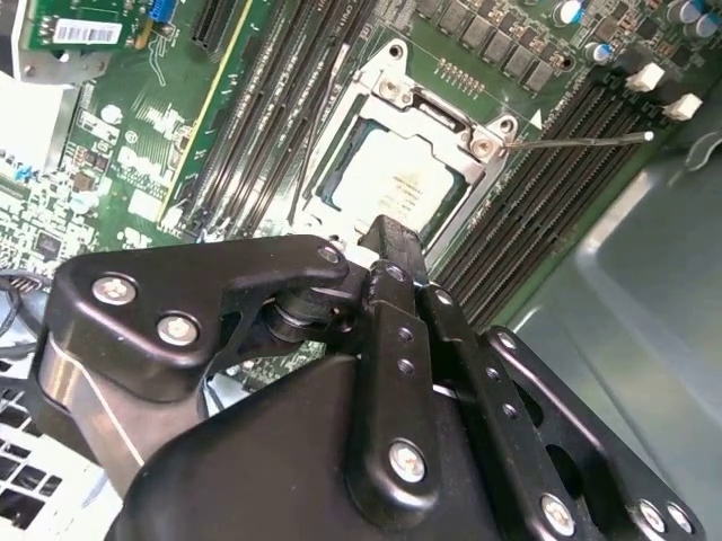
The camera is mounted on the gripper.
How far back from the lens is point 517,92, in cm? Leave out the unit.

18.6

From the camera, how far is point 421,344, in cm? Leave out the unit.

9.2

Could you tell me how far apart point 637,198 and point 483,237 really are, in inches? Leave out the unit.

2.7

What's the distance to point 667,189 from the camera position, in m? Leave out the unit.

0.186

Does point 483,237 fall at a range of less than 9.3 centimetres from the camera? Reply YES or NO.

NO

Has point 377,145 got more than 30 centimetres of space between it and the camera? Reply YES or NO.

NO

